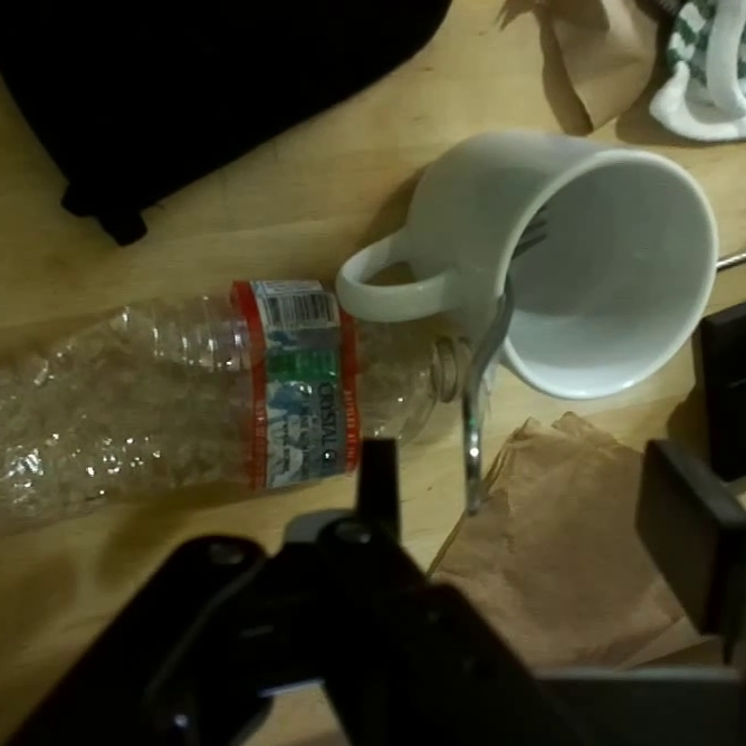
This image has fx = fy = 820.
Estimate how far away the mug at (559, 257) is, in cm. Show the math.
Actual span ≈ 10.9 cm
Endpoints: (413, 198), (700, 314)
Apparent span = √((700 - 413)² + (314 - 198)²) = 310 px
Depth = focal length · actual span / apparent span = 820 · 10.9 / 310 = 28.8 cm
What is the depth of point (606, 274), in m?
0.311
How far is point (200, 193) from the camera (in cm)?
29.9
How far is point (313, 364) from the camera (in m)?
0.295
